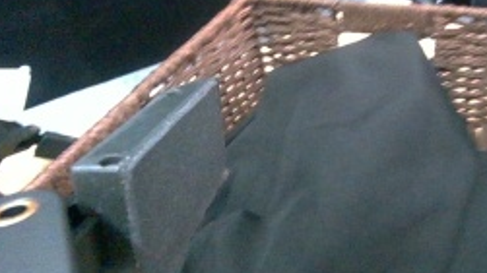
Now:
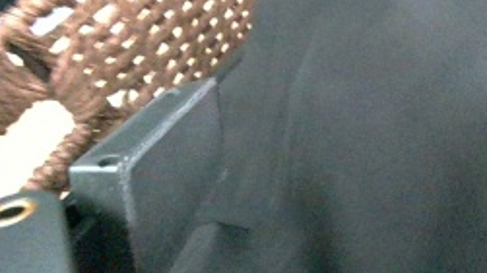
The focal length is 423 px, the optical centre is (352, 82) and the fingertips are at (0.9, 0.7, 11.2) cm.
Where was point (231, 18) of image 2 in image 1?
[243, 97]
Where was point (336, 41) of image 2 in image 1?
[311, 103]
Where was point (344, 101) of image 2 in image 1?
[316, 134]
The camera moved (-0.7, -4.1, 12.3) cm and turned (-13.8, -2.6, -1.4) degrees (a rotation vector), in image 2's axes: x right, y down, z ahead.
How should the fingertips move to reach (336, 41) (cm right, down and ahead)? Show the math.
Match in image 1: (311, 103)
Lens distortion: small
Corrected for the turn = (311, 103) rotated by (13.8, 2.6, 1.4) degrees = (331, -1)
Parallax in y = -1 - 41 = -42 px
Pixels from centre = -1 - 82 = -83 px
Depth = (focal length * move down - pixels from centre * move ahead) / parallax = (423 * (-4.1) - (-83) * 12.3) / (-42) = (-1734.3 - (-1020.9)) / (-42) = -713.4 / (-42) = 17.0 cm
Right of the camera = (x - centre x) * depth / focal length = (336 - 352) * 17.0 / 423 = -0.6 cm
Down from the camera = (y - centre y) * depth / focal length = (41 - 82) * 17.0 / 423 = -1.6 cm
From the fingertips = (right, down, depth) - fingertips = (-0.6, -1.6, 17.0) - (0.9, 0.7, 11.2) = (-1.5, -2.3, 5.8) cm
Would the fingertips close on that exact spot? no
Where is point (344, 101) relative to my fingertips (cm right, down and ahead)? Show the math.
Match in image 1: (316, 134)
Lens distortion: small
Corrected for the turn = (316, 134) rotated by (13.8, 2.6, 1.4) degrees = (335, 31)
Parallax in y = 31 - 101 = -70 px
Pixels from centre = 31 - 82 = -51 px
Depth = (focal length * move down - pixels from centre * move ahead) / parallax = (423 * (-4.1) - (-51) * 12.3) / (-70) = (-1734.3 - (-627.3)) / (-70) = -1107 / (-70) = 15.8 cm
Right of the camera = (x - centre x) * depth / focal length = (344 - 352) * 15.8 / 423 = -0.3 cm
Down from the camera = (y - centre y) * depth / focal length = (101 - 82) * 15.8 / 423 = 0.7 cm
From the fingertips = (right, down, depth) - fingertips = (-0.3, 0.7, 15.8) - (0.9, 0.7, 11.2) = (-1.2, 0.0, 4.6) cm
Would the fingertips close on that exact spot? no
